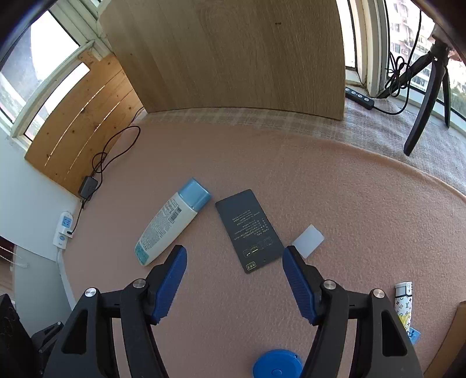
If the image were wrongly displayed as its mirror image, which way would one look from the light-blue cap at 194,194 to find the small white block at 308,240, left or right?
left
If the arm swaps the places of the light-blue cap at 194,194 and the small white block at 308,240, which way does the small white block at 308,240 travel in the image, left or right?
left
